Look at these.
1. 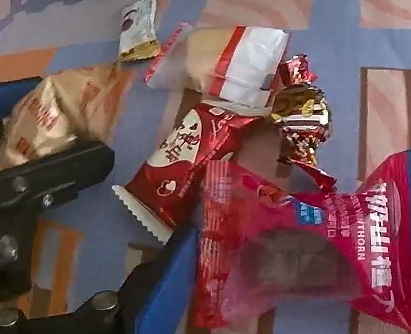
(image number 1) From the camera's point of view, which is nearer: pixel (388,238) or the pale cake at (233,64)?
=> Pixel (388,238) sits closer.
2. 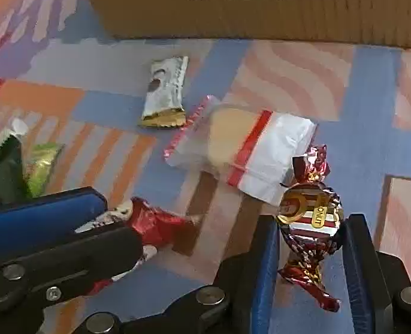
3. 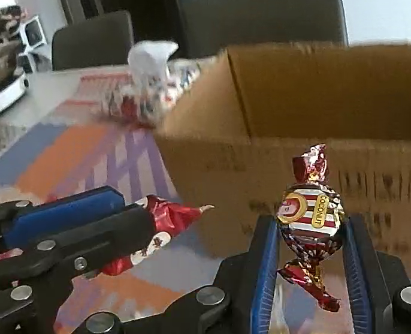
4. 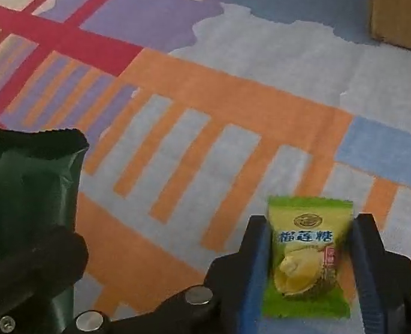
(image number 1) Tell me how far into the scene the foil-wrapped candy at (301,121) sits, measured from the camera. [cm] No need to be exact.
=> Its depth is about 13 cm.
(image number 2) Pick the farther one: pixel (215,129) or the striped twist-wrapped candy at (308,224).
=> It's pixel (215,129).
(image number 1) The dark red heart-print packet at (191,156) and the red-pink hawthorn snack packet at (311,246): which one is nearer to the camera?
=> The red-pink hawthorn snack packet.
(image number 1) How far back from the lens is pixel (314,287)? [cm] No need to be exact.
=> The depth is 10 cm.
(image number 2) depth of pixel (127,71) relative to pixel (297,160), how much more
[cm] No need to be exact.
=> That's about 10 cm.
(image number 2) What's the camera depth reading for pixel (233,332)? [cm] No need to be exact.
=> 8 cm, roughly.
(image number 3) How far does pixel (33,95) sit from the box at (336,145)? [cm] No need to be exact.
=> Roughly 100 cm.
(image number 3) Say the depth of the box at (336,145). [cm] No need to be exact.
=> Close to 20 cm.
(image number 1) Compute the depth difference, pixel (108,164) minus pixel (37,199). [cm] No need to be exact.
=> by 3 cm
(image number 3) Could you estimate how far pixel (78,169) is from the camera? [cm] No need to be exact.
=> 57 cm from the camera.
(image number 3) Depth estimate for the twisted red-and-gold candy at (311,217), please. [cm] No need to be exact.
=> That's 11 cm.
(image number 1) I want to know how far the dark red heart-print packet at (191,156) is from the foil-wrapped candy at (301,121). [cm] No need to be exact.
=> They're about 4 cm apart.
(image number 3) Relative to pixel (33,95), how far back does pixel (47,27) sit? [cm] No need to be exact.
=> 115 cm, approximately.
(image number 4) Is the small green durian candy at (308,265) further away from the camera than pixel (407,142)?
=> no
